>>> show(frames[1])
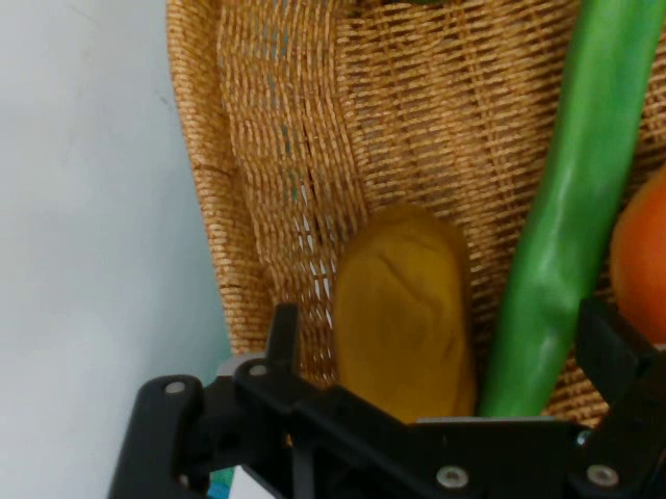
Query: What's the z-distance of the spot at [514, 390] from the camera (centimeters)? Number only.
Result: 23.0
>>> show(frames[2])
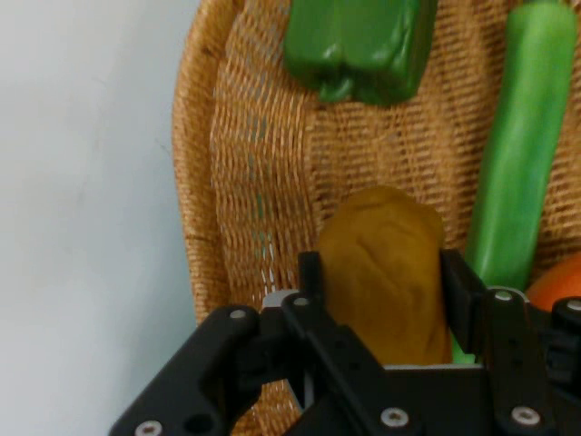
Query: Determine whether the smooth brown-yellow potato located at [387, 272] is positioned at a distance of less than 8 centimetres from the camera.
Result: no
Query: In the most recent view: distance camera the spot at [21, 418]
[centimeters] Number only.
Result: 40.2
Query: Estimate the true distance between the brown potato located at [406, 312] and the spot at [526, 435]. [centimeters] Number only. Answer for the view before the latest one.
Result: 10.5
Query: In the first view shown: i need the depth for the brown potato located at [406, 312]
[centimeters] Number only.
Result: 21.7
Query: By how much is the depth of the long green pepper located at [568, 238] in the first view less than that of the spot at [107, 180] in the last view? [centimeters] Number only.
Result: 19.0
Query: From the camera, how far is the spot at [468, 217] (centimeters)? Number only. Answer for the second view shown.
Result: 28.1
